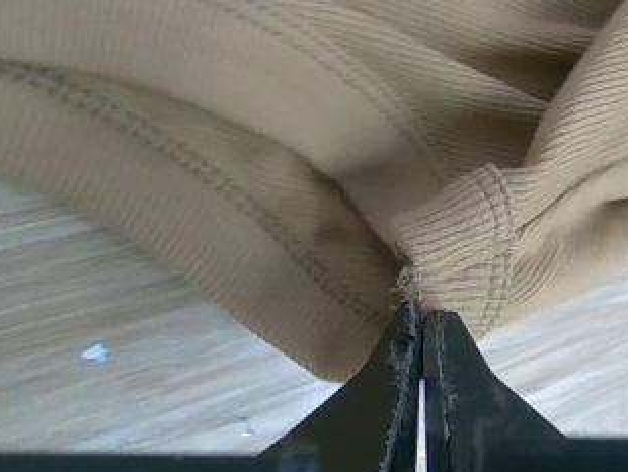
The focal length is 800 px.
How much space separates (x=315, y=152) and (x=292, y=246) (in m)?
0.020

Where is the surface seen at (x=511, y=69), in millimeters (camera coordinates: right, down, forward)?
(50, -42, 198)

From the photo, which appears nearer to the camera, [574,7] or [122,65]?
[122,65]

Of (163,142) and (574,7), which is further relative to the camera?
(574,7)

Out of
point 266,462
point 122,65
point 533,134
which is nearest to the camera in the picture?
point 266,462

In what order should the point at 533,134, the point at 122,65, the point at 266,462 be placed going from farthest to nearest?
the point at 533,134, the point at 122,65, the point at 266,462

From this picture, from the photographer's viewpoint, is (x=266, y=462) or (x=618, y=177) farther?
(x=618, y=177)

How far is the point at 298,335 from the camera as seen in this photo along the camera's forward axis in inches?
6.64

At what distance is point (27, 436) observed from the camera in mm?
162

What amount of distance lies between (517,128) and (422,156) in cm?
3.1

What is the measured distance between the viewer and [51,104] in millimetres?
154

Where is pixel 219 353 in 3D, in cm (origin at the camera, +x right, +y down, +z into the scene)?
(-1.9, 2.5, 17.5)

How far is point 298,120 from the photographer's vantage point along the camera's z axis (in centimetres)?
16.8

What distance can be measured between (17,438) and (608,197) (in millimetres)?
146

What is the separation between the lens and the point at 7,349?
158mm

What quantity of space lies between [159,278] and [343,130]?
0.160 feet

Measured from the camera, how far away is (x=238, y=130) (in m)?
0.168

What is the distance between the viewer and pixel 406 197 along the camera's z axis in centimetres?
17.4

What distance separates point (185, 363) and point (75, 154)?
48 millimetres

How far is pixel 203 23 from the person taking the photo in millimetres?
157

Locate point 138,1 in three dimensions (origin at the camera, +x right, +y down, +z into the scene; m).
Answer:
(-0.032, -0.043, 0.152)

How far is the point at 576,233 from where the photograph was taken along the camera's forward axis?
0.630 ft

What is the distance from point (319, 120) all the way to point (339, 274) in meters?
0.033
